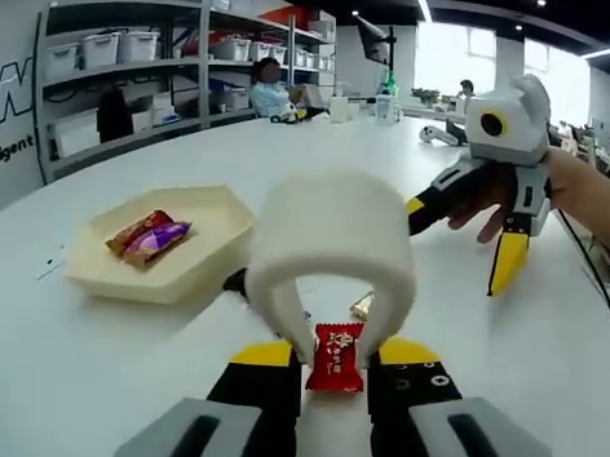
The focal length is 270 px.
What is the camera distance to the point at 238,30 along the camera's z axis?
2.648 metres

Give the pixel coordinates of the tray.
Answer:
(190, 264)

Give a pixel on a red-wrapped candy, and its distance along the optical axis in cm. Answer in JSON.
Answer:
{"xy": [336, 358], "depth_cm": 12.8}

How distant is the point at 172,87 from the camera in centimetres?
230.7

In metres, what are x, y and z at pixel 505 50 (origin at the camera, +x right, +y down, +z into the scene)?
(3.874, -3.518, 3.407)

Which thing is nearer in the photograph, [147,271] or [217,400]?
[217,400]

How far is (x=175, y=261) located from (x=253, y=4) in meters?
4.149

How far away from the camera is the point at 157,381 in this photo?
134 mm

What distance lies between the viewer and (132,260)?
22.8 centimetres

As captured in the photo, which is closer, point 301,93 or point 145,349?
point 145,349

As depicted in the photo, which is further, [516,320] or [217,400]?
[516,320]

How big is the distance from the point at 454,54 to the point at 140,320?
6015 millimetres

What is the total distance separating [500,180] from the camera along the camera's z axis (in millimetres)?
219

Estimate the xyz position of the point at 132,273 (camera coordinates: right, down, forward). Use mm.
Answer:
(-165, 43, 220)

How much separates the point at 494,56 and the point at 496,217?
5.869 meters

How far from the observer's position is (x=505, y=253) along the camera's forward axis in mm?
150

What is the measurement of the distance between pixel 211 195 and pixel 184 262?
4.80 inches

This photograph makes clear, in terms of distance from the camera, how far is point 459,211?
25.2 cm

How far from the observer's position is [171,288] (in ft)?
0.569
